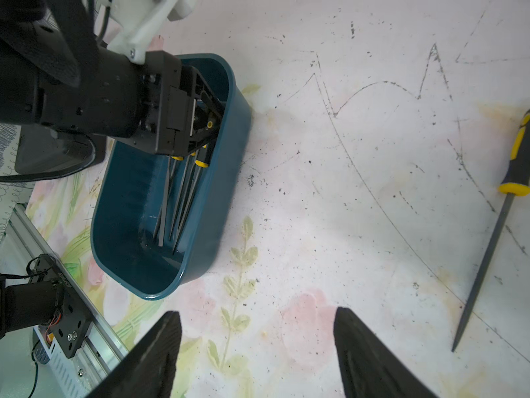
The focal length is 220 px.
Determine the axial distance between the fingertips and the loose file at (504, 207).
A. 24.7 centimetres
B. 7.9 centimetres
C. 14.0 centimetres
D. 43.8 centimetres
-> B
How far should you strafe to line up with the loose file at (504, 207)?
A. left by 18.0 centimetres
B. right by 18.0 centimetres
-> B
